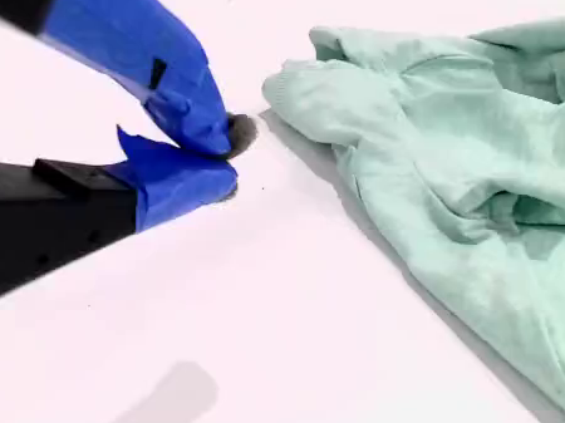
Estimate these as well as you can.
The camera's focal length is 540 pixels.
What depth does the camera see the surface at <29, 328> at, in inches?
6.5 in.

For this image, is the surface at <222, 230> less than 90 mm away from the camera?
No.

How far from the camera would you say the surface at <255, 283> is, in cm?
16.6 cm.

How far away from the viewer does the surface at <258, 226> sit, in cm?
19.2 cm.

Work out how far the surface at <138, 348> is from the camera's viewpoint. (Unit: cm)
15.1 cm.

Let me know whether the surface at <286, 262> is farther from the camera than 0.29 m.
No.

